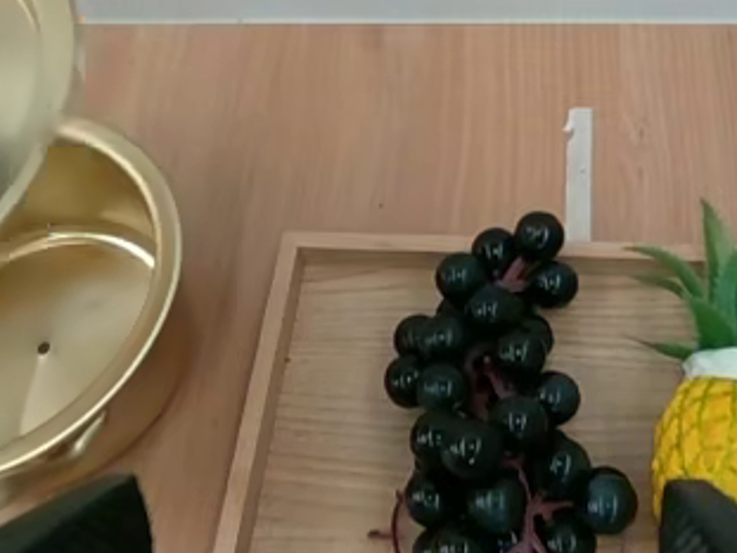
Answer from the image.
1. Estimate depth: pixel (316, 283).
About 42.2 centimetres
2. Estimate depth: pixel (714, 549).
About 9.0 centimetres
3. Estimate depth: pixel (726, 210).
About 41.0 centimetres
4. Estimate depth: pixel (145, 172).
About 38.7 centimetres
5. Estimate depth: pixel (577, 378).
About 37.6 centimetres
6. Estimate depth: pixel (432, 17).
About 49.7 centimetres
